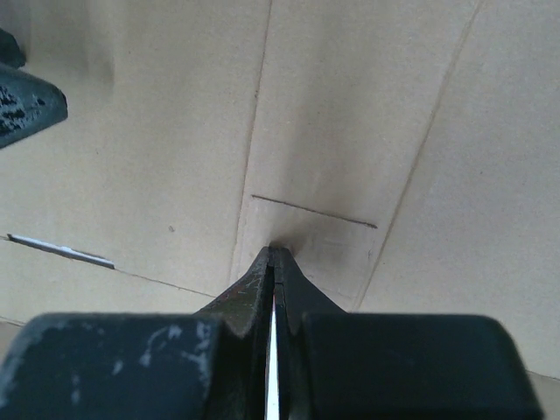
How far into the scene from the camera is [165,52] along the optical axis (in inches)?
4.85

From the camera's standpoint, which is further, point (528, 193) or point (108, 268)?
point (108, 268)

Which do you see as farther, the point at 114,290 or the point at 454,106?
the point at 114,290

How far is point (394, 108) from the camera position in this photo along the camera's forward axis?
0.388ft

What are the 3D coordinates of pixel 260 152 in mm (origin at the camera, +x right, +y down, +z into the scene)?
(-8, -23, 133)

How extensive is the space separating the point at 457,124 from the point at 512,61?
0.024 metres

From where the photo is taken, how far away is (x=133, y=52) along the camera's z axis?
0.125 metres

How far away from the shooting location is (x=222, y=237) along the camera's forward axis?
15.4cm

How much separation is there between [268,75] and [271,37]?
1.2 cm

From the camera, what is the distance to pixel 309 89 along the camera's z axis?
0.120m

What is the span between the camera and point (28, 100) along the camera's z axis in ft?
0.332

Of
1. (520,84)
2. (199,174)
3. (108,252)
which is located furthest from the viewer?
(108,252)

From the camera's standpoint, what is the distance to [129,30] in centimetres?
12.2

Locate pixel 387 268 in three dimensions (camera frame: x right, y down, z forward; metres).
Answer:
(0.046, 0.024, 0.146)

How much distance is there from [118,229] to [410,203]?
0.131 m

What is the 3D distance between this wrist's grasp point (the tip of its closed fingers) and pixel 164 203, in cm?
5.3

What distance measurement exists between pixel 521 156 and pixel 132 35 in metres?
0.144

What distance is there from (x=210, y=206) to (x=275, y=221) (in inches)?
1.13

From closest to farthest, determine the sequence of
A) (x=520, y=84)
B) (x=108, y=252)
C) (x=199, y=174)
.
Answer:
1. (x=520, y=84)
2. (x=199, y=174)
3. (x=108, y=252)

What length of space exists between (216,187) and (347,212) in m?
0.055

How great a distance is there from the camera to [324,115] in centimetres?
12.3

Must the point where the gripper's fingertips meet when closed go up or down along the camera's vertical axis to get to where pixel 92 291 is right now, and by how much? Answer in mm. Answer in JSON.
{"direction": "down", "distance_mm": 23}

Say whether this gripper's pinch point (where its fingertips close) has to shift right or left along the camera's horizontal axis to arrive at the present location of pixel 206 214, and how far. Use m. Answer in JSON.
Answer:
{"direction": "left", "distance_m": 0.028}

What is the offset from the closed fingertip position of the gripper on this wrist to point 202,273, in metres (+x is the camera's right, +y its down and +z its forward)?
(-0.034, 0.009, 0.016)

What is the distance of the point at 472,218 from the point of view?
13.0 centimetres

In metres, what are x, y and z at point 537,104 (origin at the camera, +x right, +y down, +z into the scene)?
(0.084, -0.035, 0.110)
